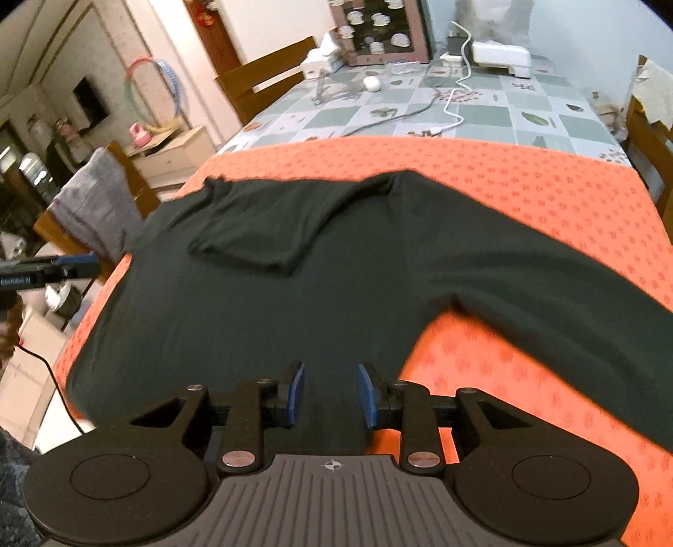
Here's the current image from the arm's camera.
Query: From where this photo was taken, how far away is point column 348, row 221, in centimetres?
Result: 33.6
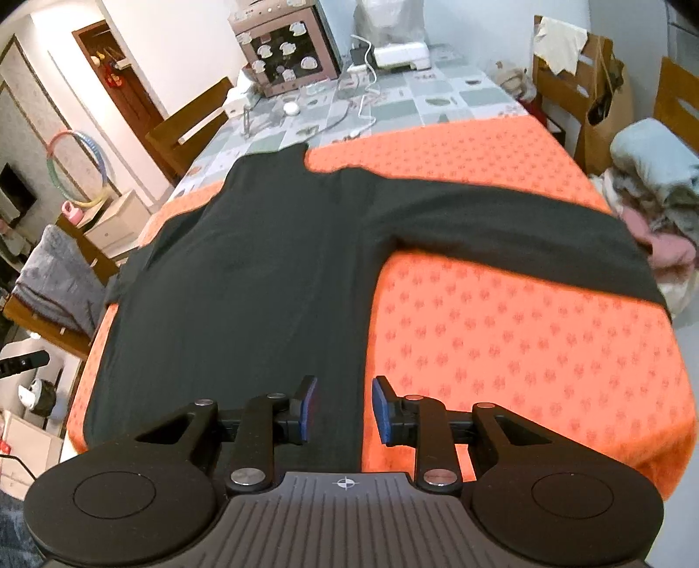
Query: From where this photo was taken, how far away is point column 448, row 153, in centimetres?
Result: 43.7
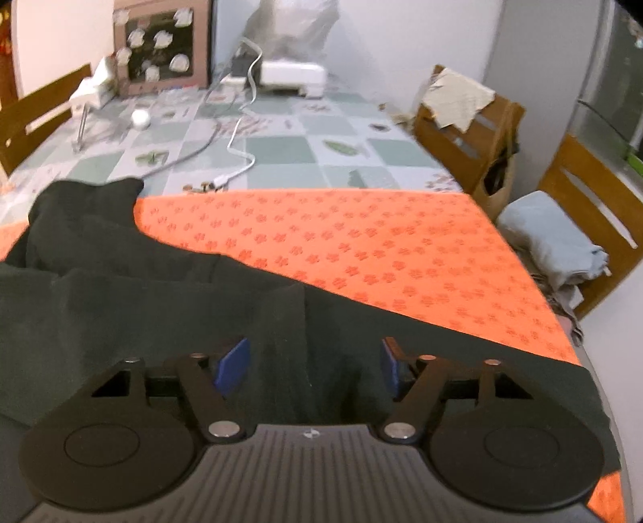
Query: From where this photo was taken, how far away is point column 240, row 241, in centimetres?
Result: 26.9
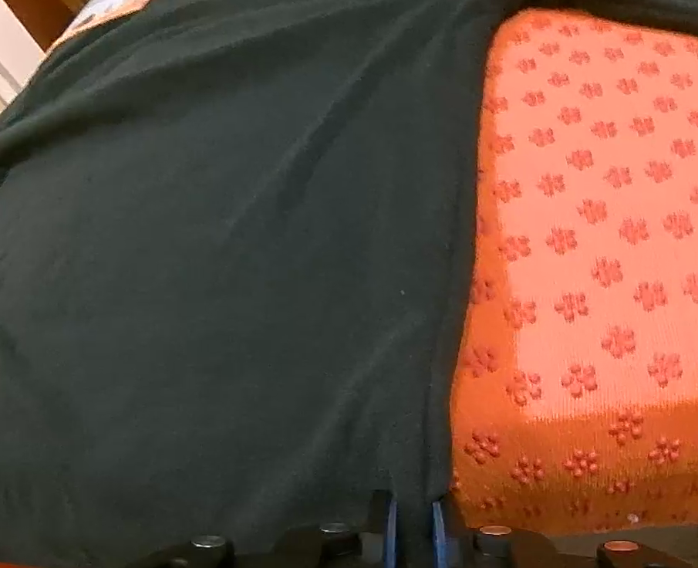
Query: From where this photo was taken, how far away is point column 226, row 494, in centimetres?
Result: 19.2
